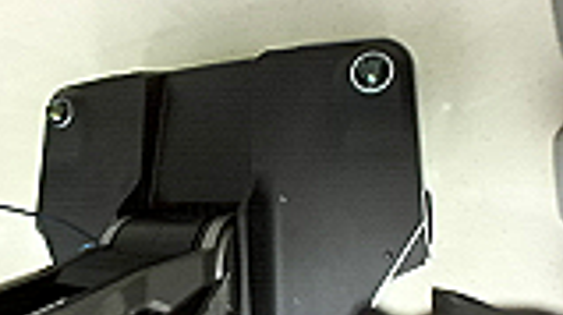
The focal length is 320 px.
Question: Which lies at a shorter distance from the camera: the spot at pixel column 90, row 274 or the spot at pixel column 97, row 111?
1) the spot at pixel column 90, row 274
2) the spot at pixel column 97, row 111
Answer: 1

Question: how far between the spot at pixel column 288, row 115 and the spot at pixel column 97, row 111
1) 43.8 inches
2) 24.5 inches
3) 13.7 inches
Answer: 3

Question: Is it the case that the spot at pixel column 54, row 15 lies farther from the camera than the spot at pixel column 451, row 238?
1) Yes
2) No
Answer: 1

